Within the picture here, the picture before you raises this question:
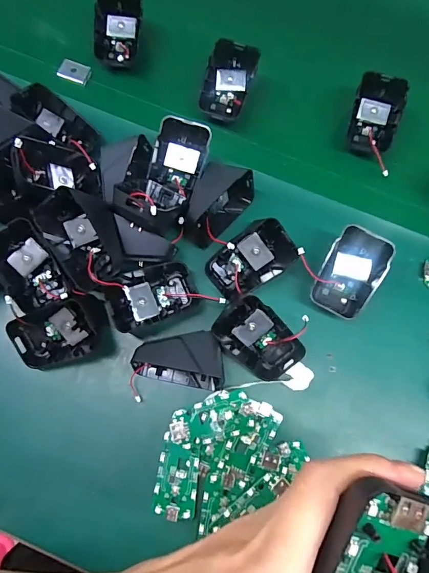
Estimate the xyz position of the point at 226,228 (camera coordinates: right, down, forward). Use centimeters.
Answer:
(1.1, -5.1, 34.5)

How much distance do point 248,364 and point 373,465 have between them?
15.7 cm

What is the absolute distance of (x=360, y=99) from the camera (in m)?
0.37

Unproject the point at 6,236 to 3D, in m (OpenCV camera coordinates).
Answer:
(-0.160, -0.038, 0.302)

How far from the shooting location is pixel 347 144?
377 millimetres

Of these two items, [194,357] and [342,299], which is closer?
[194,357]

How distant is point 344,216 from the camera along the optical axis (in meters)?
0.35

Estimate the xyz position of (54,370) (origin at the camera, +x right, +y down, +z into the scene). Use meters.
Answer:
(-0.129, 0.068, 0.316)

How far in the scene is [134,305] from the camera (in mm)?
306

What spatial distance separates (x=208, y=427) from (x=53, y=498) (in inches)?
5.18

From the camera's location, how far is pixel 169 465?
0.30 metres

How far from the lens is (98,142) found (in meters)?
0.36

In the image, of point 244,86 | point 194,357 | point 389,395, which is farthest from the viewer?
point 244,86

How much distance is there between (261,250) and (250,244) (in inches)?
0.42

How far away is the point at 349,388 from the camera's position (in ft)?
1.04

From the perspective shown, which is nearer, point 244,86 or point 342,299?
point 342,299

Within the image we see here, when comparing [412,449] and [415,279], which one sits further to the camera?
[415,279]

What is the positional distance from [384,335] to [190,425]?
0.577 ft

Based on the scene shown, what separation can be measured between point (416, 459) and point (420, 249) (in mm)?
174

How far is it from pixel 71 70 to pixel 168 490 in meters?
0.39

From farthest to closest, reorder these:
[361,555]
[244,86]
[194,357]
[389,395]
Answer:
1. [244,86]
2. [389,395]
3. [194,357]
4. [361,555]

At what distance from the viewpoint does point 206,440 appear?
0.29 meters

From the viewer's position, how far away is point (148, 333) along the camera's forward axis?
12.59 inches
